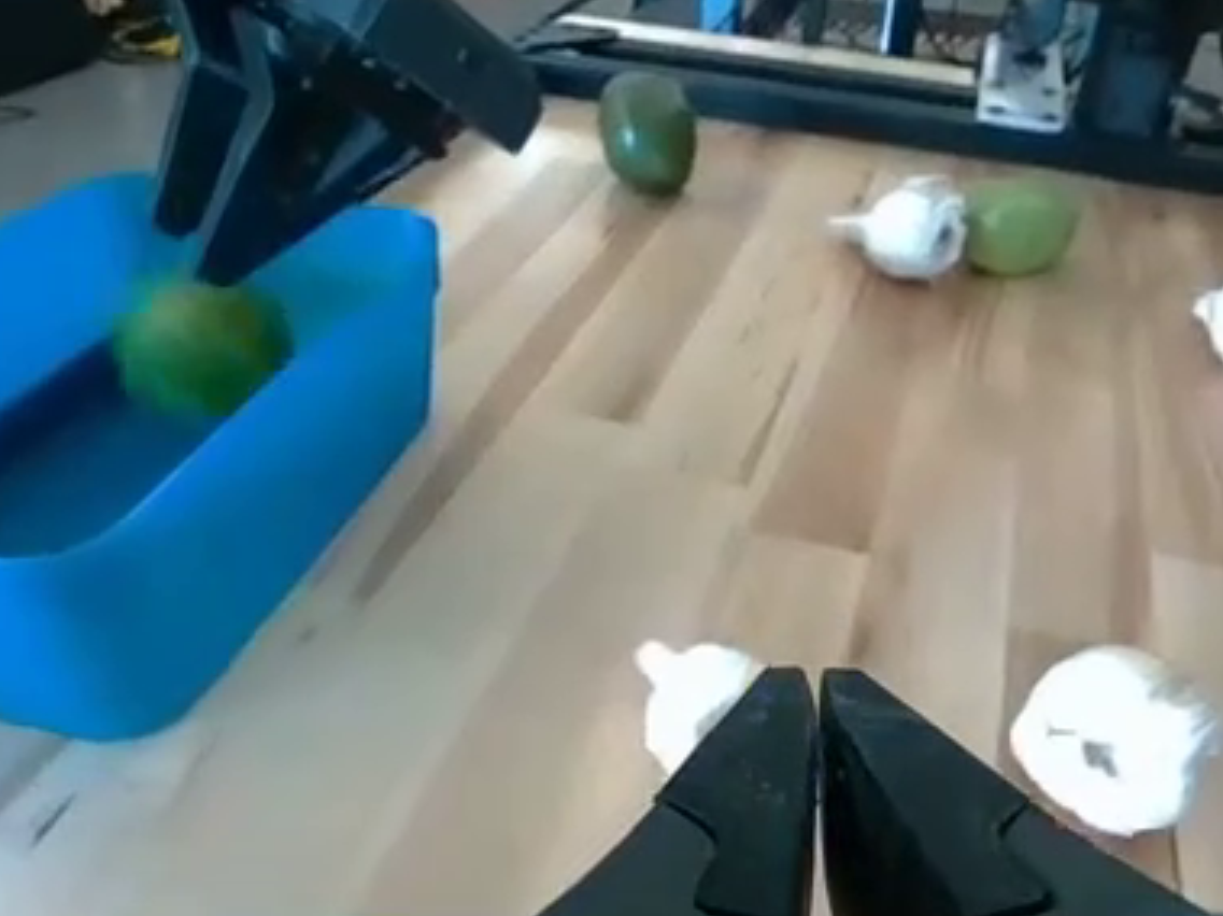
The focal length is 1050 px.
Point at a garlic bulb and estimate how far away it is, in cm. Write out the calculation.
Location: (1111, 740)
Opposite edges: (1041, 683), (1190, 792)
Size in pixels = sqrt((1190 - 1041)^2 + (792 - 683)^2) = 185 px
Actual size: about 4.0 cm
Distance from the camera = focal length * actual size / size in pixels = 1050 * 4.0 / 185 = 22.7 cm
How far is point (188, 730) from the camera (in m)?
0.259
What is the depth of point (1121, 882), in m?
0.063
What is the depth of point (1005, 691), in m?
0.286
